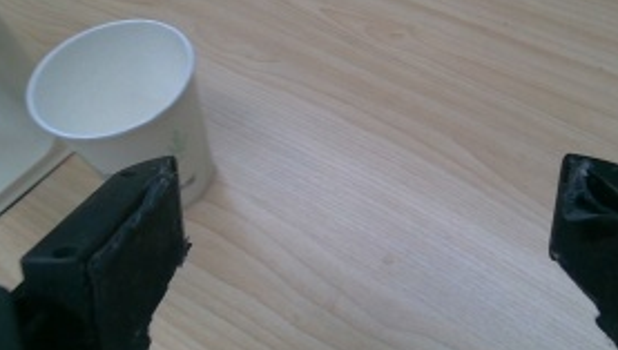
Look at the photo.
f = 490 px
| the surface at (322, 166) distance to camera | 276 millimetres |
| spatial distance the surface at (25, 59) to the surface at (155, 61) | 67 millimetres |
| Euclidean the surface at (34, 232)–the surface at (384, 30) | 250 millimetres |
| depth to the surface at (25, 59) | 245 millimetres |
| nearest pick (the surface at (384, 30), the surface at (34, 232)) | the surface at (34, 232) |
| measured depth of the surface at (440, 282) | 233 millimetres |
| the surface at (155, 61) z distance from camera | 240 millimetres |
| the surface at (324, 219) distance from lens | 257 millimetres |
